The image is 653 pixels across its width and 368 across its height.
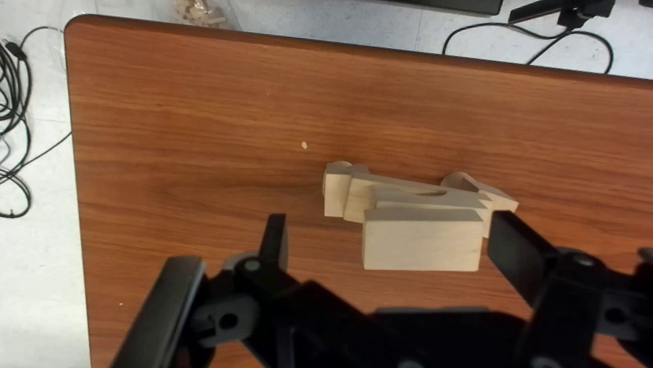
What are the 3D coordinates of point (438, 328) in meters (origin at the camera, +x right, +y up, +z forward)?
(0.027, -0.034, 0.090)

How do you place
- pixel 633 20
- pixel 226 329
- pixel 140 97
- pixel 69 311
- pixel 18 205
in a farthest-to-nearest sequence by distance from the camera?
1. pixel 69 311
2. pixel 18 205
3. pixel 633 20
4. pixel 140 97
5. pixel 226 329

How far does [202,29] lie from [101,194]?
16.4cm

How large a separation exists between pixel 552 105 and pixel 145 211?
13.51 inches

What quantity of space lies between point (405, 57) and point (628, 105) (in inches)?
6.90

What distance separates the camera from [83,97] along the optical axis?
305 millimetres

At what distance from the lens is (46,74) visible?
1088 mm

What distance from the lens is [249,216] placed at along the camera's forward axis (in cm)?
32.2

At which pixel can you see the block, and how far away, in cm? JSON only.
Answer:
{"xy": [422, 246], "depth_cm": 18.9}

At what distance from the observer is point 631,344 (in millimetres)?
114

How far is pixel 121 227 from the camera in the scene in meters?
0.328

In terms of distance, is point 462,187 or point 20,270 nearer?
point 462,187

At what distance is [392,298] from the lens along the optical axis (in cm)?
34.1

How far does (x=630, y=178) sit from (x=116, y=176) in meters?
0.425

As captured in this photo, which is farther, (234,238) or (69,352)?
(69,352)

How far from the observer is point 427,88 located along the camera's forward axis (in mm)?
290

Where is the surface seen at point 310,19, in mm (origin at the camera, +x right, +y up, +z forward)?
(-45, 453, 1022)

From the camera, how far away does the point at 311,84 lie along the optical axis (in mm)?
293
